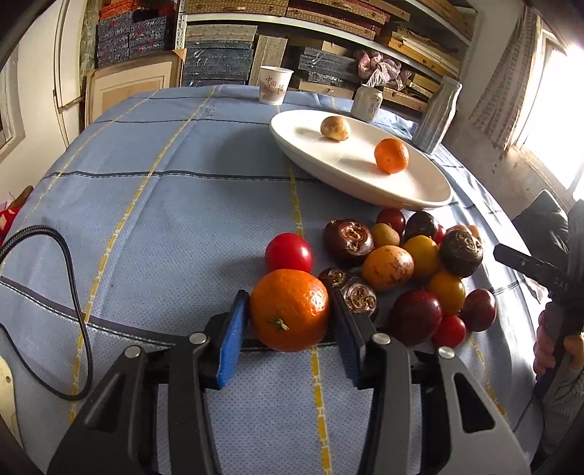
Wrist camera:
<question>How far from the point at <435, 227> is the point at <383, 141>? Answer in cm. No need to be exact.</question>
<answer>14 centimeters</answer>
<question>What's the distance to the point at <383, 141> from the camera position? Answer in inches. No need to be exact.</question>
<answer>10 inches</answer>
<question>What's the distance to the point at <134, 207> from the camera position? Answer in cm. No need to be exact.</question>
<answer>17 centimeters</answer>
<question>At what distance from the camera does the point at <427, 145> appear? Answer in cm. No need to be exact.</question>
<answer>44 centimeters</answer>
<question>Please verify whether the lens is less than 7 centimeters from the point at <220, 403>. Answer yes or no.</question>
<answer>no</answer>
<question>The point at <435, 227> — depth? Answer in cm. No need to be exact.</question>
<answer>18 centimeters</answer>
